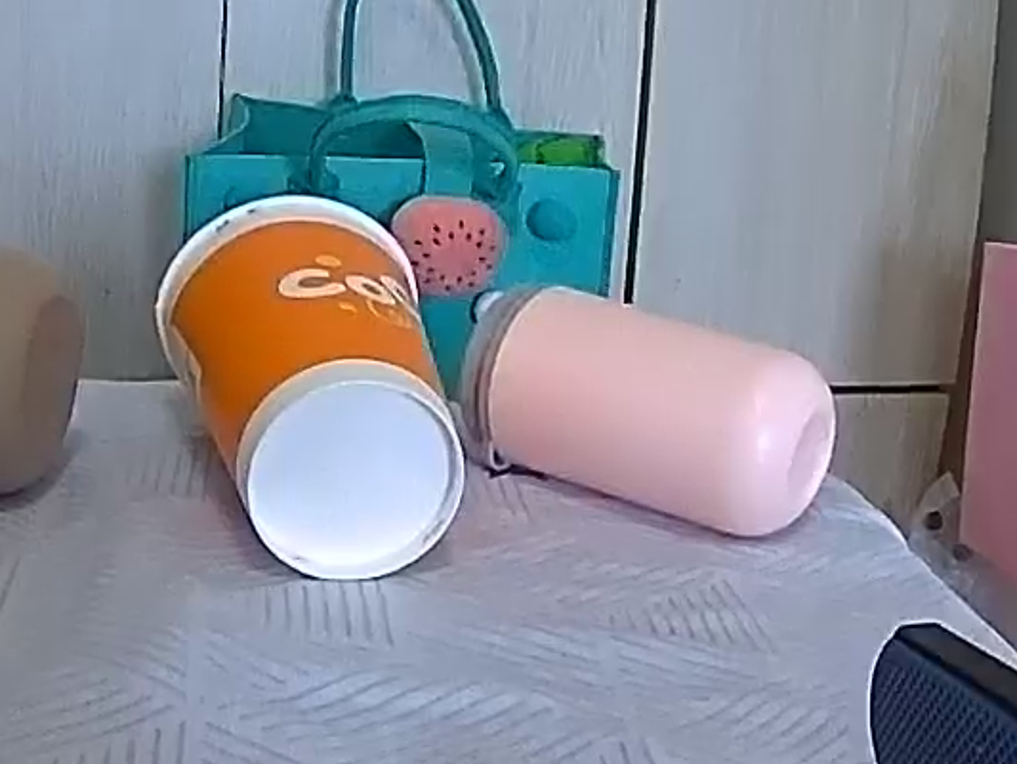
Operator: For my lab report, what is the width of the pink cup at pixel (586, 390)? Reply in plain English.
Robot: The pink cup at pixel (586, 390) measures 57 millimeters across.
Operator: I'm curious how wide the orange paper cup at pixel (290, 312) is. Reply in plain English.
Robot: Edge to edge, the orange paper cup at pixel (290, 312) spans 65 millimeters.
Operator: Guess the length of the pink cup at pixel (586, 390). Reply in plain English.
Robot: The real-world length of the pink cup at pixel (586, 390) comes to approximately 120 millimeters.
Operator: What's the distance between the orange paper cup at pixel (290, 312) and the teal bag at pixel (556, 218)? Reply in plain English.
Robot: The distance separating the orange paper cup at pixel (290, 312) and the teal bag at pixel (556, 218) is roughly 567 millimeters.
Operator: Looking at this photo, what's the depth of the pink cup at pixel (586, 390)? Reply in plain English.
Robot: Relative to the camera, the pink cup at pixel (586, 390) sits at a depth of 440 millimeters.
